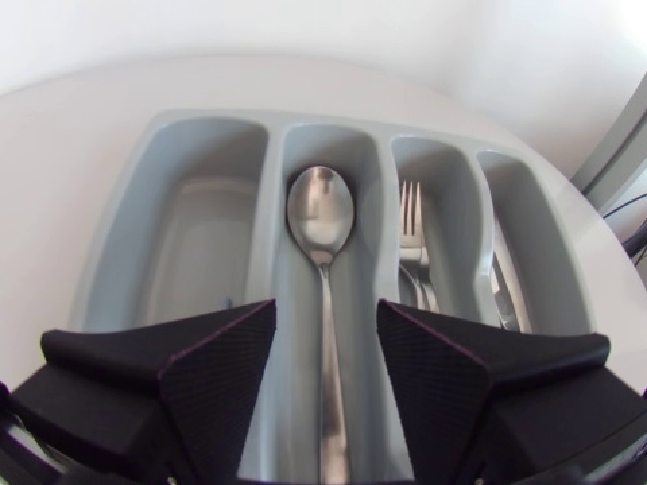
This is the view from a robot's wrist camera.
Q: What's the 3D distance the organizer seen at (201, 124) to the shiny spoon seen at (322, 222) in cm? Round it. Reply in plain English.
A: As the crow flies, the organizer seen at (201, 124) to the shiny spoon seen at (322, 222) is 10cm.
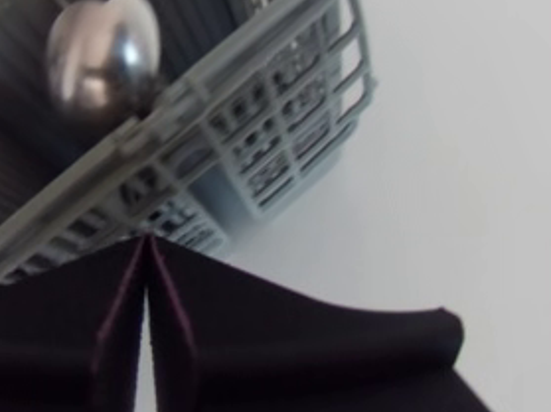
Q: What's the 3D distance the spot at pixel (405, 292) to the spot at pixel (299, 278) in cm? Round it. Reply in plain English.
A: As the crow flies, the spot at pixel (405, 292) to the spot at pixel (299, 278) is 5cm.
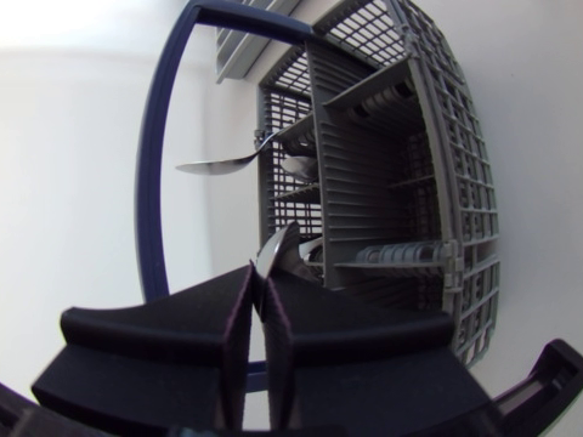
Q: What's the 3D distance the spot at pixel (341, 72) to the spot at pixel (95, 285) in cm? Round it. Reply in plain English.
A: As the crow flies, the spot at pixel (341, 72) to the spot at pixel (95, 285) is 62cm.
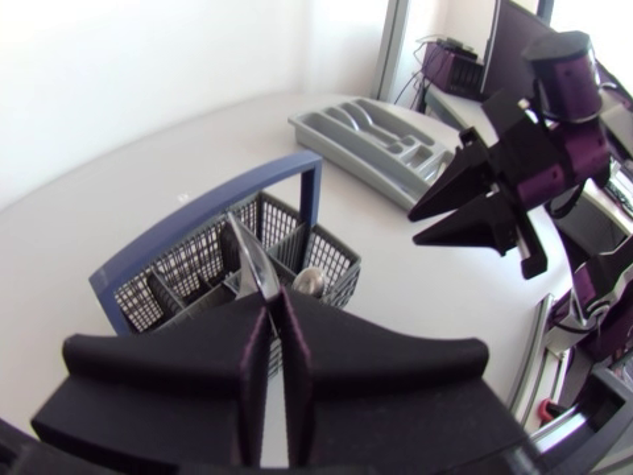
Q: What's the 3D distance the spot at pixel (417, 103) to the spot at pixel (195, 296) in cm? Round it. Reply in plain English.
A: As the crow flies, the spot at pixel (417, 103) to the spot at pixel (195, 296) is 149cm.
